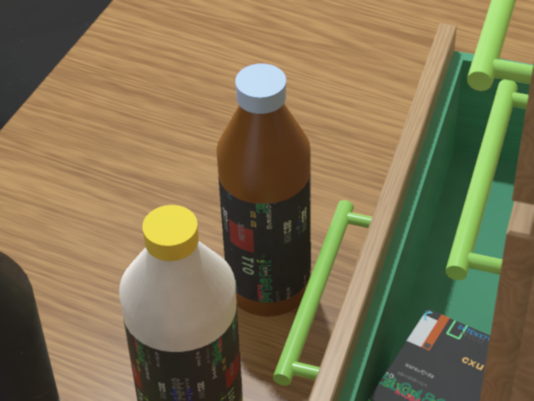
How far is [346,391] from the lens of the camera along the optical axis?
718 mm

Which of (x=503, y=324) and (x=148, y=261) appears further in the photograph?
(x=148, y=261)

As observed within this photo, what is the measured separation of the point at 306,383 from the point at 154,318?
0.16 metres

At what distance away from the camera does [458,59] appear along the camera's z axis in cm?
90.8

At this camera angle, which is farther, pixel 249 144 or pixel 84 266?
pixel 84 266

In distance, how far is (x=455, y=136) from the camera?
0.96 metres

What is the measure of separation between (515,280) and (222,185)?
0.40 metres

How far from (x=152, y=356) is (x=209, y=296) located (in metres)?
0.05

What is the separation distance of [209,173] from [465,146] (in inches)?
7.58

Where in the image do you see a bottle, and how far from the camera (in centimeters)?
(265,195), 80.3 centimeters

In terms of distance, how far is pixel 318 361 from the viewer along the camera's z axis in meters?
0.86

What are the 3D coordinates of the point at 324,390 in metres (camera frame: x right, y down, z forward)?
(0.031, 0.101, 0.693)

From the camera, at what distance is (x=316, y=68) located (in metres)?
1.06

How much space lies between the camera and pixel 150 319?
72.9 centimetres

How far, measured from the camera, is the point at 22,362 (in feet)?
1.95

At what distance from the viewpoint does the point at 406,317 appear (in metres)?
0.87

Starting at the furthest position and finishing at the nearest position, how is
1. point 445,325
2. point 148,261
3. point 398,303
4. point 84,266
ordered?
point 84,266 → point 398,303 → point 445,325 → point 148,261

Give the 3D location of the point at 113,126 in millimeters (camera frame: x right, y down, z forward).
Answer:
(-120, -58, 1023)
